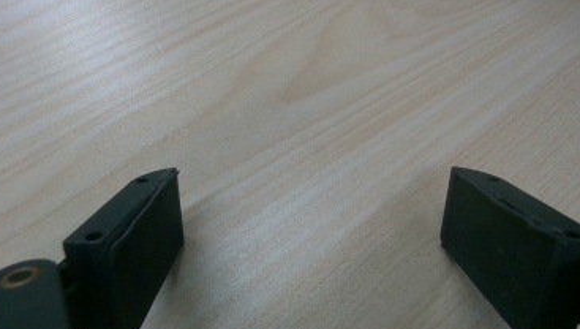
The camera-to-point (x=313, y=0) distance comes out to 160 mm.
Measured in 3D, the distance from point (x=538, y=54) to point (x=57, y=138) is 194 mm.
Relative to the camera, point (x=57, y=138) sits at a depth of 120 mm.
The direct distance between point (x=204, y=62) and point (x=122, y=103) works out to 36 mm.
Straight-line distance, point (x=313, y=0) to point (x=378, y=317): 136 mm.
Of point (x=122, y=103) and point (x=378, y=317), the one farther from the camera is point (x=122, y=103).
